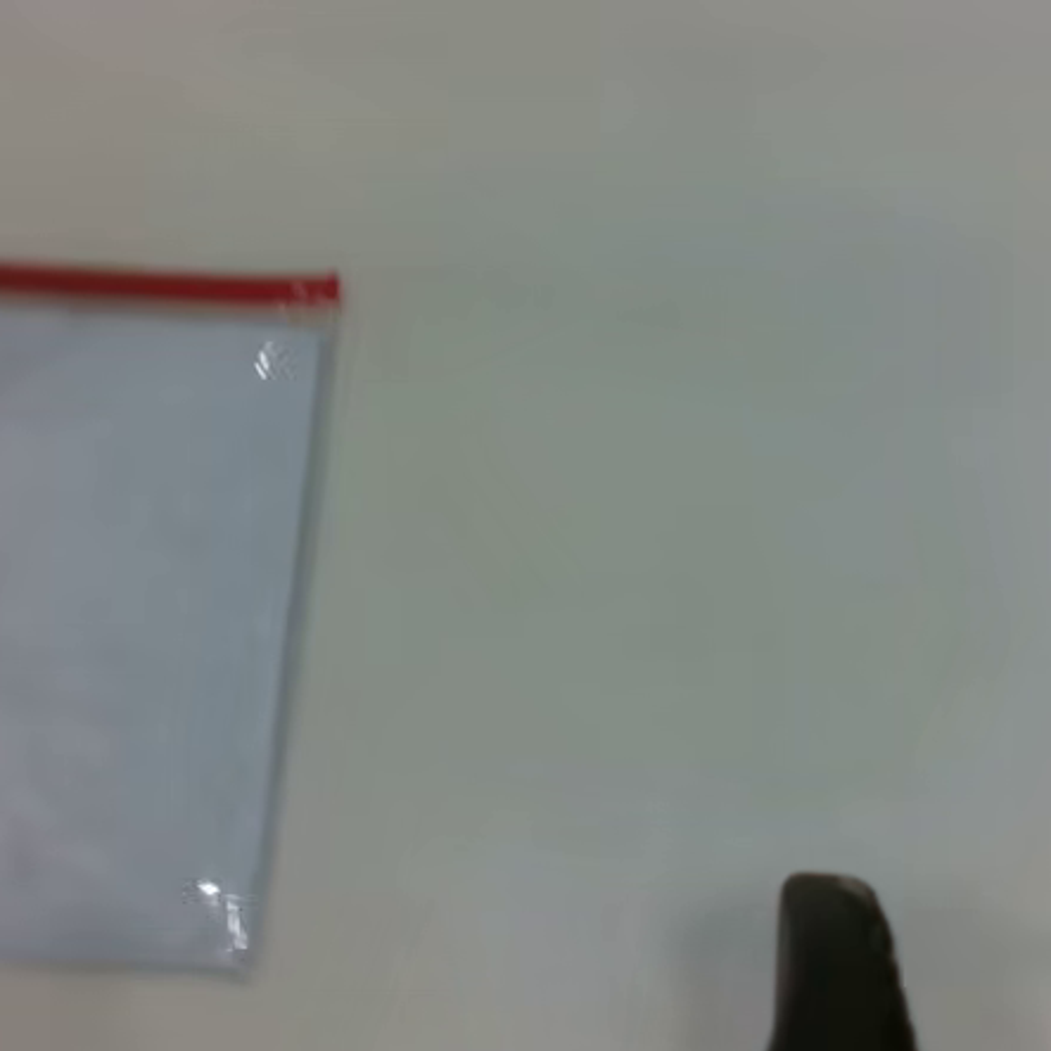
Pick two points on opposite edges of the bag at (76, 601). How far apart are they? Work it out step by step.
Physical span ≈ 23.2 cm
Edge pixels: (60, 961), (91, 269)
Span in the image = sqrt((91 - 60)^2 + (961 - 269)^2) = 693 px
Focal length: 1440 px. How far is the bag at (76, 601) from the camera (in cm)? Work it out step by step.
Distance from the camera = focal length * physical span / span in the image = 1440 * 23.2 / 693 = 48.2 cm
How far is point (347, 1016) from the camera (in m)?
0.438
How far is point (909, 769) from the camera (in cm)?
46.0
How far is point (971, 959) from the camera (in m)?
0.444
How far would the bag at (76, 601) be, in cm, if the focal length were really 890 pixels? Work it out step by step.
Distance from the camera = focal length * physical span / span in the image = 890 * 23.2 / 693 = 29.8 cm
